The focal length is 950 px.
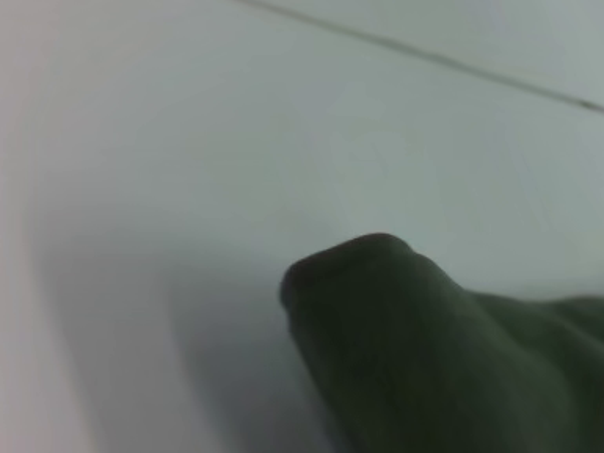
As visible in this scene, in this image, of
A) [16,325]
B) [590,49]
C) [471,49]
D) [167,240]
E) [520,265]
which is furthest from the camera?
[590,49]

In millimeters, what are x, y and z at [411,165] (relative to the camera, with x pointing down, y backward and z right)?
(-22, -344, 40)

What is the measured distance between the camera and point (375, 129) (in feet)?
1.125

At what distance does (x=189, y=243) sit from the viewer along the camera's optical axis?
256 mm

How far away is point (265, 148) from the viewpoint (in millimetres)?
298

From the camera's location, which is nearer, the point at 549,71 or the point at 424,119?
the point at 424,119

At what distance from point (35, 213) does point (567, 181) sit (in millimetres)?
254

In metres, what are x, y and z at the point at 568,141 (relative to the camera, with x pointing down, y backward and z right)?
(-0.039, -0.436, 0.123)

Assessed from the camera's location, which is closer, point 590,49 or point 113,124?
point 113,124

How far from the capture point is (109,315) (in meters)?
0.227

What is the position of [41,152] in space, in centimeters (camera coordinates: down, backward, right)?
(-1.9, -24.4, -6.5)

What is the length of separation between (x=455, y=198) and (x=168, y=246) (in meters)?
0.135

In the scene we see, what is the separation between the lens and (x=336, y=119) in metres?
0.331

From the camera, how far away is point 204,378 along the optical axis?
233mm

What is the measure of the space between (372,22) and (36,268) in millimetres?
206

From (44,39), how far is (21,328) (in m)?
0.093

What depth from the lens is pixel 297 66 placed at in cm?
33.6

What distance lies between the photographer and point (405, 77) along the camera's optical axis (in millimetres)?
378

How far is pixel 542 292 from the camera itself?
34.7cm

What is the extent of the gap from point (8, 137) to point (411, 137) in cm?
16.1

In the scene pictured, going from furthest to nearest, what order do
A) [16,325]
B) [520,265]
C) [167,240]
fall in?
1. [520,265]
2. [167,240]
3. [16,325]

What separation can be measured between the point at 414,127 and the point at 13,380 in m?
0.200

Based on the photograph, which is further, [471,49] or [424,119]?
[471,49]
